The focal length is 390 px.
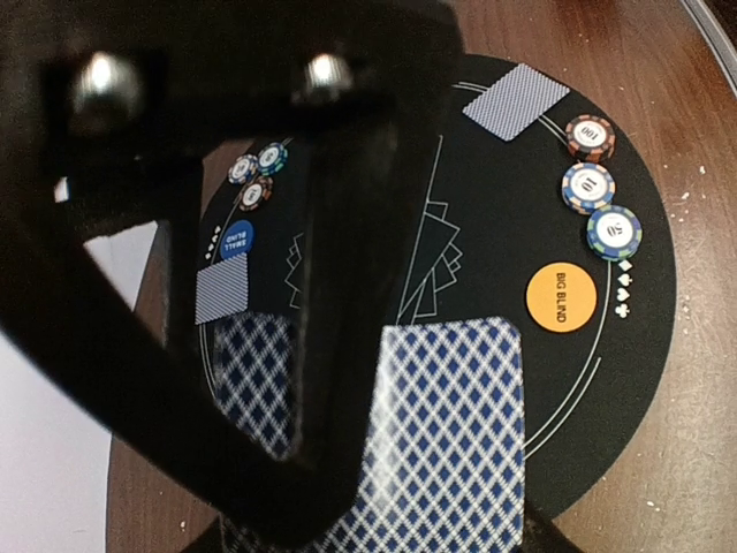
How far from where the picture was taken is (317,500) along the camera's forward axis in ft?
0.173

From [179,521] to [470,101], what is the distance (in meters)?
0.512

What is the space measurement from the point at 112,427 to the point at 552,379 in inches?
9.80

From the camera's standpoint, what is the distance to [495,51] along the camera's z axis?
1.124ft

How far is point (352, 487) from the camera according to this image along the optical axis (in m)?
0.058

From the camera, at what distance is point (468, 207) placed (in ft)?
0.972

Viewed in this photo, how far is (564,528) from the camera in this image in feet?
0.648

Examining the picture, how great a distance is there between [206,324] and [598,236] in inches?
14.41

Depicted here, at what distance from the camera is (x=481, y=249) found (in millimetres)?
280

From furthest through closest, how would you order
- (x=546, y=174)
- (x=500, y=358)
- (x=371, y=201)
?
(x=546, y=174), (x=500, y=358), (x=371, y=201)

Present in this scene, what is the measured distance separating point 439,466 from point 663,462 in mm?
223

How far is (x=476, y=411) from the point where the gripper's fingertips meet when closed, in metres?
0.043

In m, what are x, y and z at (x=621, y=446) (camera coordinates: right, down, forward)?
(0.153, 0.100, 0.198)

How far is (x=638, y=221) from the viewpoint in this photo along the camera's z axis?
0.226 meters

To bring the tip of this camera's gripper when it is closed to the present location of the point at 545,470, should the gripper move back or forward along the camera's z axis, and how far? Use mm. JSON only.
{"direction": "forward", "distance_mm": 121}

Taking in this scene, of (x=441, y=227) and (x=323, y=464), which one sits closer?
(x=323, y=464)

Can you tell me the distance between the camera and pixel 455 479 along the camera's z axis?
0.063 meters

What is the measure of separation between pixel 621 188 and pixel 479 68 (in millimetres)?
190

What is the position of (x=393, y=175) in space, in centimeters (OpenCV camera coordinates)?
(0.2, -1.3, 4.5)

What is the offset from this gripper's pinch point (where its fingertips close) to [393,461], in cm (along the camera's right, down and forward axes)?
(0.1, -2.3, -2.9)

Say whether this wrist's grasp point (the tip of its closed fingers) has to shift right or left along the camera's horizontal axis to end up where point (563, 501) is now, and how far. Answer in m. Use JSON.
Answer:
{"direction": "right", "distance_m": 0.116}

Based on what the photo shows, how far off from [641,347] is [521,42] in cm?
32.2

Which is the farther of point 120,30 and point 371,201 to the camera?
point 371,201

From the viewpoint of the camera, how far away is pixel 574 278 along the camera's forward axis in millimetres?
242

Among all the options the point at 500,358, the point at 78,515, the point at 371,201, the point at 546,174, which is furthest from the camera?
the point at 78,515

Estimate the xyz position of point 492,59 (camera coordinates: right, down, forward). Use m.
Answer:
(0.115, -0.233, 0.337)

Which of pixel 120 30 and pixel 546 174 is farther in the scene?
pixel 546 174
